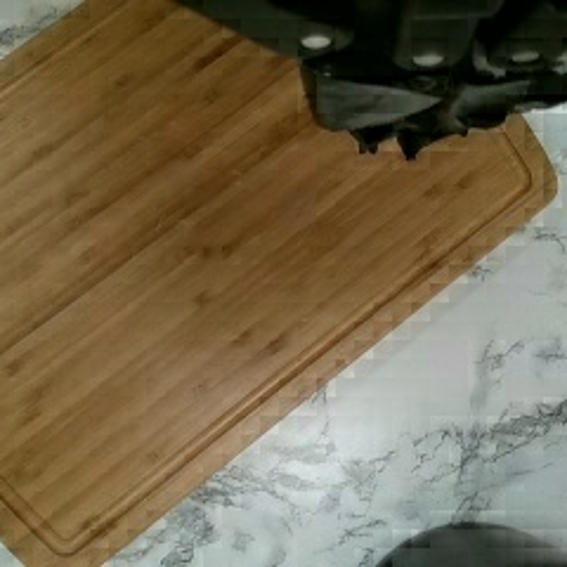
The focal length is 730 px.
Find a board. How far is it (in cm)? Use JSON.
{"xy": [140, 272], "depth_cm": 45.2}
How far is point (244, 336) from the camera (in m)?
0.444
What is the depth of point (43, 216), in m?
0.460
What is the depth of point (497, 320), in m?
0.462
